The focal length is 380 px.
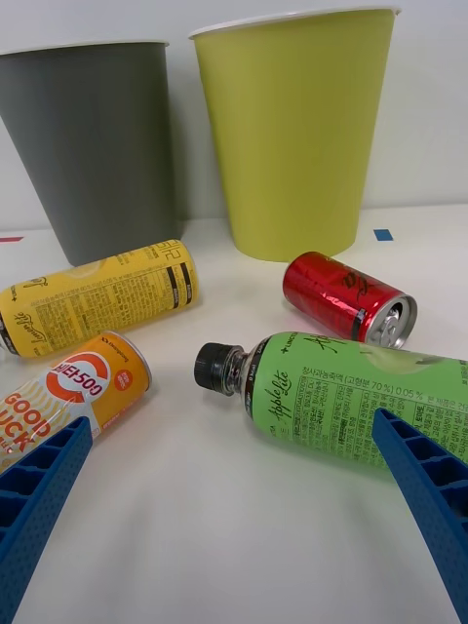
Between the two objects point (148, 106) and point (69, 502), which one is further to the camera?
point (148, 106)

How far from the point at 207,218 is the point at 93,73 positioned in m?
0.276

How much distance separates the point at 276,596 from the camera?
0.548 feet

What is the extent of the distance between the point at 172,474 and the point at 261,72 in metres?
0.328

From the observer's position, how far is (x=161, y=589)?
0.173 meters

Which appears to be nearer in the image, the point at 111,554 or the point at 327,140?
the point at 111,554

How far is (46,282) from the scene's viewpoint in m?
0.311

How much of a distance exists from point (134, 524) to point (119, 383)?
0.080m

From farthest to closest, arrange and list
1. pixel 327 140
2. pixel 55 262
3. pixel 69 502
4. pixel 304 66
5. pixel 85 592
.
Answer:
pixel 55 262 > pixel 327 140 > pixel 304 66 > pixel 69 502 > pixel 85 592

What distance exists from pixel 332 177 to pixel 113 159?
0.231m

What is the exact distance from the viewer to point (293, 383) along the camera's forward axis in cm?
19.9

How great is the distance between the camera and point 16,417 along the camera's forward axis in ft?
0.666

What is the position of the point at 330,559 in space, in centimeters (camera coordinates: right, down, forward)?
(4.6, 11.6, 17.8)

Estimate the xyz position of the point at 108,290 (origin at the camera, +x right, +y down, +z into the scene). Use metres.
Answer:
(-0.104, -0.019, 0.319)

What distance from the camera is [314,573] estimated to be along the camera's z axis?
173 mm

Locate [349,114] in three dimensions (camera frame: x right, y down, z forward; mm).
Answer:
(110, -187, 358)

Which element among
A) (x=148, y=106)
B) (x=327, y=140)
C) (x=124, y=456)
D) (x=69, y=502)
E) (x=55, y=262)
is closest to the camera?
(x=69, y=502)

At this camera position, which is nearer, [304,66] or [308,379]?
[308,379]

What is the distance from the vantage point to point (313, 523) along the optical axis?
0.192 meters

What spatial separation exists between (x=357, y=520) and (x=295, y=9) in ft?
1.704

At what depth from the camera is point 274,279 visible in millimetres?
413

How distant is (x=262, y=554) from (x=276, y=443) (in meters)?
0.066

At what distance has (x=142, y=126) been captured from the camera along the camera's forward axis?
40.5 centimetres
